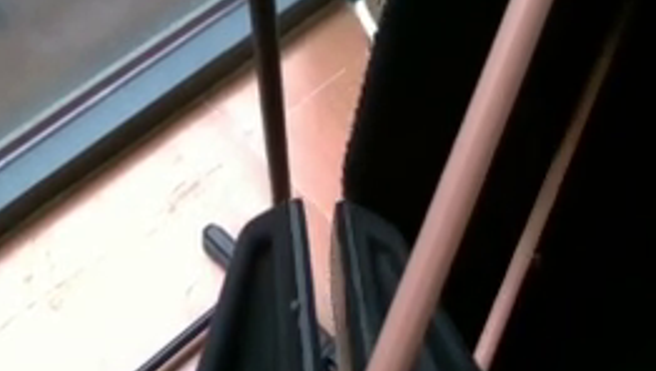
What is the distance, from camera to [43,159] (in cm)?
132.2

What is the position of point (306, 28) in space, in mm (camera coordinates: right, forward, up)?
(-43, 1570, 291)

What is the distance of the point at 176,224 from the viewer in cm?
132.1

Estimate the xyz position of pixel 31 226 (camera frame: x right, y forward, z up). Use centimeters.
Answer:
(-49.5, 132.3, -6.8)

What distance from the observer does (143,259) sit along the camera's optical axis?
1284mm

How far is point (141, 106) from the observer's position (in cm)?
138.0

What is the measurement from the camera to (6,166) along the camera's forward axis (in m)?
1.312

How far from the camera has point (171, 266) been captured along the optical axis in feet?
4.178

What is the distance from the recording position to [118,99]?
1390mm

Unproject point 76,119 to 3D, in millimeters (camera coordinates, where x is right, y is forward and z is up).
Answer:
(-426, 1364, 112)

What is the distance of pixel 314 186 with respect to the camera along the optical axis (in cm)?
136.3

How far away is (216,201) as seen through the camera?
1347mm
